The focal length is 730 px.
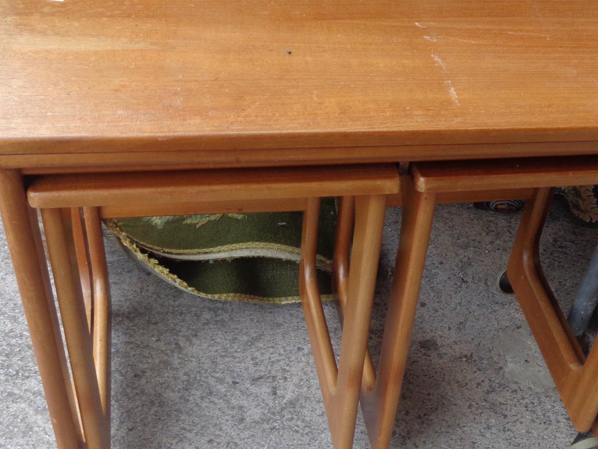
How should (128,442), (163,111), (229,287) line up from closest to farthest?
(163,111)
(128,442)
(229,287)

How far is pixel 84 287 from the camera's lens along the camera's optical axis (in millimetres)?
1589

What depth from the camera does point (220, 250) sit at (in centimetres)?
175

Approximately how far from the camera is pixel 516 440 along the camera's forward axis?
1451 mm

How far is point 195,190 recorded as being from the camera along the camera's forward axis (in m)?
0.89

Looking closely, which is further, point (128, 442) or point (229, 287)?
point (229, 287)

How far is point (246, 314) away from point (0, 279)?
0.57m

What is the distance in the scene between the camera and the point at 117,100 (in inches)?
34.1

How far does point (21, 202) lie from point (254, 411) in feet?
2.53

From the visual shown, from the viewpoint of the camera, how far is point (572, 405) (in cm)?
144

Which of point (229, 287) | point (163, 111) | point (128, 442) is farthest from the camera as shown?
point (229, 287)

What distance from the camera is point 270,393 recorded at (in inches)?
60.0

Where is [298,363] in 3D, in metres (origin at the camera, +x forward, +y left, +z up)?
(1.59, 0.00, -0.30)

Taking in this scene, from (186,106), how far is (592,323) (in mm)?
1207

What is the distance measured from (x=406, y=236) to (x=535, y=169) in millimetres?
209

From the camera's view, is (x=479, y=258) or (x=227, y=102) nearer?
(x=227, y=102)

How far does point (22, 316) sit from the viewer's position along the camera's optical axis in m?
1.66

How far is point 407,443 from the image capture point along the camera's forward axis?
1438 millimetres

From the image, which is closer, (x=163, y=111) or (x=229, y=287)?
(x=163, y=111)

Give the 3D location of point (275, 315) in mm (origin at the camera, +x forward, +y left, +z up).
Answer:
(1707, 53, -210)

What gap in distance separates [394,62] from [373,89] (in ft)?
0.26

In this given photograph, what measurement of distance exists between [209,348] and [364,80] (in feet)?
2.84

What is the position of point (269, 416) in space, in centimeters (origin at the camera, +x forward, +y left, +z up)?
(148, 6, -38)
